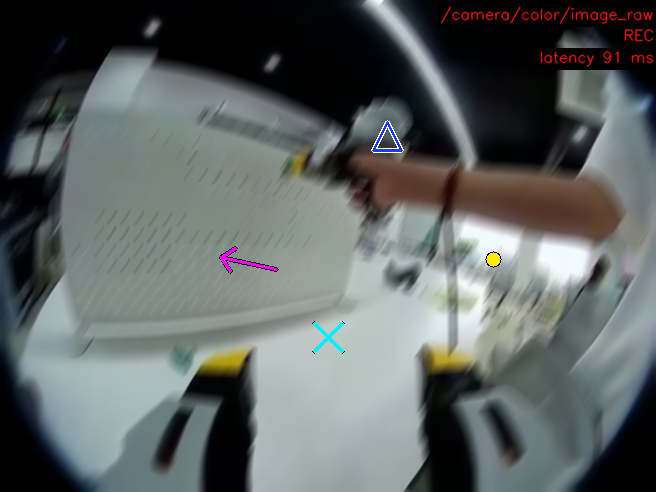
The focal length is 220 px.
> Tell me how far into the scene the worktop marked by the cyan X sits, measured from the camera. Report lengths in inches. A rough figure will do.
The depth of the worktop marked by the cyan X is 17 inches.
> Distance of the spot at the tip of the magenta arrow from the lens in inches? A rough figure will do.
The distance from the camera to the spot at the tip of the magenta arrow is 14 inches.
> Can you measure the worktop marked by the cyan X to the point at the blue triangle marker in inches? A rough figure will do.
The estimated distance from the point at the blue triangle marker to the worktop marked by the cyan X is 15 inches.
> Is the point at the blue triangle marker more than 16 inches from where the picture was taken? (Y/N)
N
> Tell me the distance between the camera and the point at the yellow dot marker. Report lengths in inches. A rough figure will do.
The distance between the lens and the point at the yellow dot marker is 171 inches.
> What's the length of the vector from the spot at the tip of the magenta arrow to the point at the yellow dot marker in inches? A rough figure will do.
The segment joining the spot at the tip of the magenta arrow and the point at the yellow dot marker has a length of 229 inches.
